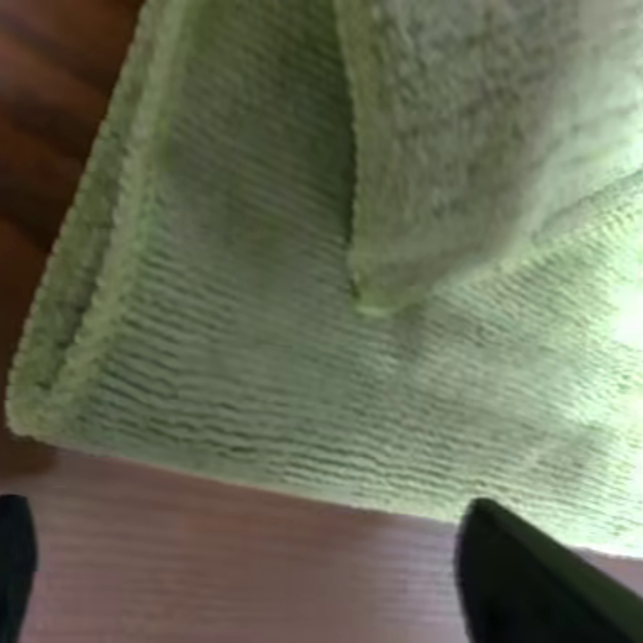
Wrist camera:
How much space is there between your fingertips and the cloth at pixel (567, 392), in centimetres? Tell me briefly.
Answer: The cloth at pixel (567, 392) is located 10.3 centimetres from the end effector's fingertips.
